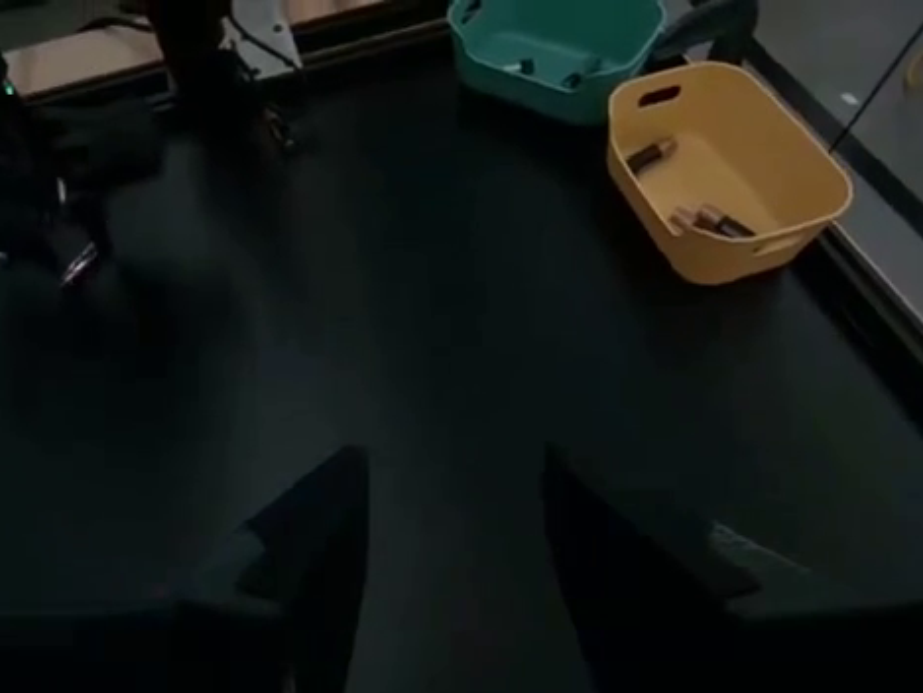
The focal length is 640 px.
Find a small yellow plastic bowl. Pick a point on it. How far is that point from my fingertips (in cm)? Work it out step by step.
Where the fingertips would meet: at (454, 464), depth ≈ 10.9 cm
Small yellow plastic bowl: at (727, 170), depth ≈ 46.3 cm
Ahead = object depth - fingertip depth = 46.3 - 10.9 = 35.4 cm
Right of the fingertips ≈ 23.4 cm
Down from the fingertips ≈ -15.4 cm
Straight-line distance = √(ahead² + right² + down²) = √(35.4² + 23.4² + (-15.4)²) = 45.1 cm
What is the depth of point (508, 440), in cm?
38.0
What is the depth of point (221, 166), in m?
0.52
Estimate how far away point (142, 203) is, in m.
0.51
